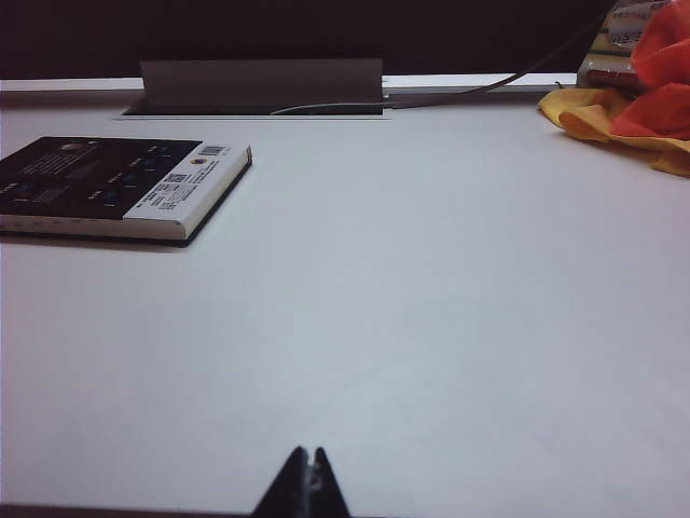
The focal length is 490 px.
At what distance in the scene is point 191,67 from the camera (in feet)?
2.439

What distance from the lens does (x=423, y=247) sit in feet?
1.291

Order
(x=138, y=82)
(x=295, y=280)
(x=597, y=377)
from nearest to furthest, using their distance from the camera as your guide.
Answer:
(x=597, y=377) → (x=295, y=280) → (x=138, y=82)

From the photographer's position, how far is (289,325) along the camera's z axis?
320mm

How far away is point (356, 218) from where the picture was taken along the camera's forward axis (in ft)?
1.434

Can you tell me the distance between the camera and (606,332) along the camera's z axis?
0.307 m

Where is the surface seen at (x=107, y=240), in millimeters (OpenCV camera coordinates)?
(-206, -15, 415)

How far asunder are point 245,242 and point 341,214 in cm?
9.1

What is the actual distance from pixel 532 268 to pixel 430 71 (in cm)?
49.4

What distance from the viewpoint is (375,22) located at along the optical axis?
2.353ft

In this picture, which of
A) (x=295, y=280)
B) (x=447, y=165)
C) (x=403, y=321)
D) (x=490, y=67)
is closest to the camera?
(x=403, y=321)

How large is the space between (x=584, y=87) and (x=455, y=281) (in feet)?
1.507

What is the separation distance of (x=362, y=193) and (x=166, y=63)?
456mm

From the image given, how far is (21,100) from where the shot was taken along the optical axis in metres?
0.776

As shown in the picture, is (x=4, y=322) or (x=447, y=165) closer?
(x=4, y=322)

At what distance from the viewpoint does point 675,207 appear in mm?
437

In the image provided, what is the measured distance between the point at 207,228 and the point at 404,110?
14.74 inches

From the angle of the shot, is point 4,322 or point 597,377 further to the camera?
point 4,322

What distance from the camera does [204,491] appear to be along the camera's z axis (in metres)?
0.227

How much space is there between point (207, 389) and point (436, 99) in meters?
0.576

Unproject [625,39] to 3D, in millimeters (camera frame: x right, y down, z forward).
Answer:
(346, -275, 620)

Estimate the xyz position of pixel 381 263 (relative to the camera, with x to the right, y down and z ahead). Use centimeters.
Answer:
(2.3, 0.5, 37.6)

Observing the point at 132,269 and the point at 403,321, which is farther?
the point at 132,269
